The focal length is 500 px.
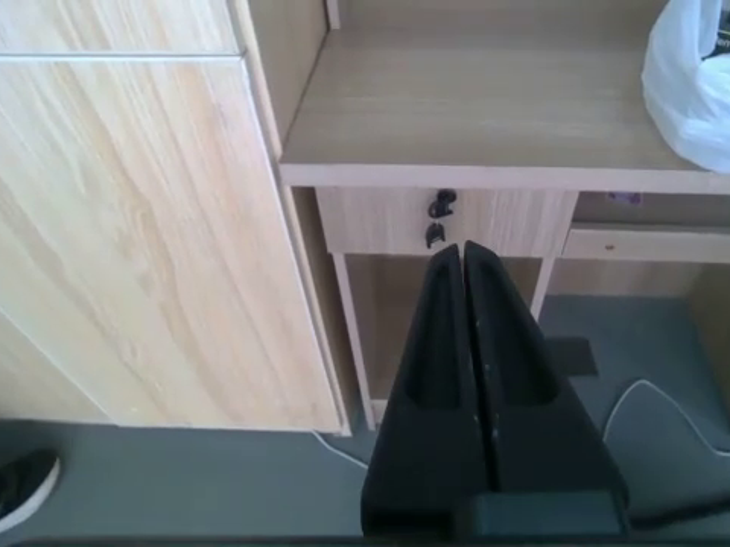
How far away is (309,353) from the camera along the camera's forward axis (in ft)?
2.433

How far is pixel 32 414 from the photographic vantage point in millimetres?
922

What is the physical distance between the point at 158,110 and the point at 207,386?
49.5 cm

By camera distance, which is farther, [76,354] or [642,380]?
[642,380]

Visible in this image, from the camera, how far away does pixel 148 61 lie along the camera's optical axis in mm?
427

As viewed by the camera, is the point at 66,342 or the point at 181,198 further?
the point at 66,342

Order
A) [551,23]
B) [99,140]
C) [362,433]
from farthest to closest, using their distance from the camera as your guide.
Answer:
[362,433] → [551,23] → [99,140]

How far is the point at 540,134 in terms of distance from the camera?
530mm

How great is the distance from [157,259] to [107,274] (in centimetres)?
7.4

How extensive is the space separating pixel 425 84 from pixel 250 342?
0.419m

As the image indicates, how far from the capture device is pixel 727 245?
0.562 meters

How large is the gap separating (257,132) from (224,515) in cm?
72.8

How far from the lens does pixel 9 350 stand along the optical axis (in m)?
0.766

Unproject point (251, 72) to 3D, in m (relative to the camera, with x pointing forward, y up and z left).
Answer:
(0.437, 0.170, 0.094)

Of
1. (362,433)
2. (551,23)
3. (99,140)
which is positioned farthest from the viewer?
(362,433)

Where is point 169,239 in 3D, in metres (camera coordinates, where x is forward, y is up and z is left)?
(0.575, 0.037, 0.213)

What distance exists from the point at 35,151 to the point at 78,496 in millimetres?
726

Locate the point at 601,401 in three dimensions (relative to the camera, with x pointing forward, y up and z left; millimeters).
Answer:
(1075, -290, -532)

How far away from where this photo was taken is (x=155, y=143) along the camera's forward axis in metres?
0.484

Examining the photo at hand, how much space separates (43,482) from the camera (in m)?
0.934

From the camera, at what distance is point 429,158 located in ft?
1.667

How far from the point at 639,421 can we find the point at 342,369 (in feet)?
2.269
